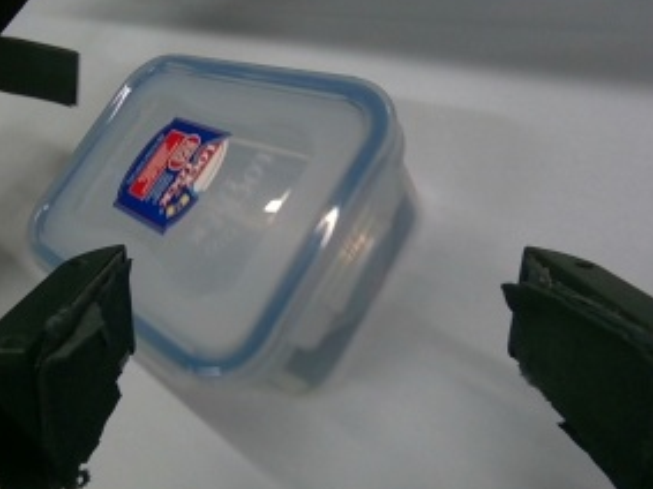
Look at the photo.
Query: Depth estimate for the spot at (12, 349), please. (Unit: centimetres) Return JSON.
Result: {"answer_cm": 6}
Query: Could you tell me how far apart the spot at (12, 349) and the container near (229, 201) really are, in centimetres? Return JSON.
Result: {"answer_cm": 8}
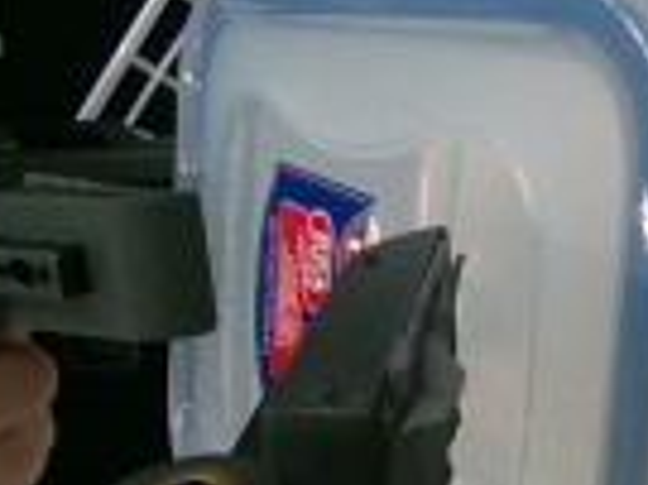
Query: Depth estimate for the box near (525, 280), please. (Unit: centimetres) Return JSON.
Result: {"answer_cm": 9}
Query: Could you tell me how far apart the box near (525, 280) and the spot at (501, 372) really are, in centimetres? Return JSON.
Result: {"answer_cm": 1}
